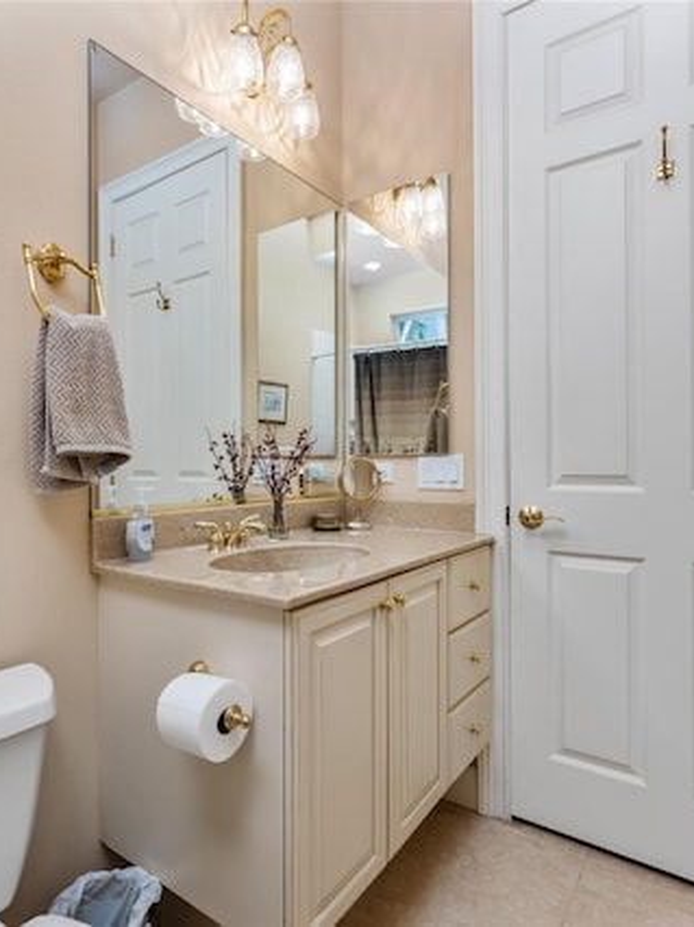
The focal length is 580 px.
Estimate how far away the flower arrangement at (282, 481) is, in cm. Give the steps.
Endpoints: (303, 428), (271, 537)
Physical size ≈ 35.0 cm
Apparent size = √((303 − 271)² + (537 − 428)²) = 114 px
Depth = focal length × physical size / apparent size = 580 × 35.0 / 114 = 178.1 cm
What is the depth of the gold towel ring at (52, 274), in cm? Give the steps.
Endpoints: (26, 280), (101, 280)
Physical size ≈ 15.4 cm
Apparent size = 101 − 26 = 75 px
Depth = focal length × physical size / apparent size = 580 × 15.4 / 75 = 119.1 cm
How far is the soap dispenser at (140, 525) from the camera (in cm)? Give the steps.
Endpoints: (140, 488), (140, 562)
Physical size ≈ 16.7 cm
Apparent size = 562 − 488 = 74 px
Depth = focal length × physical size / apparent size = 580 × 16.7 / 74 = 130.9 cm
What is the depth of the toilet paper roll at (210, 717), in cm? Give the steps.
Endpoints: (155, 717), (252, 717)
Physical size ≈ 16.4 cm
Apparent size = 252 − 155 = 97 px
Depth = focal length × physical size / apparent size = 580 × 16.4 / 97 = 98.1 cm
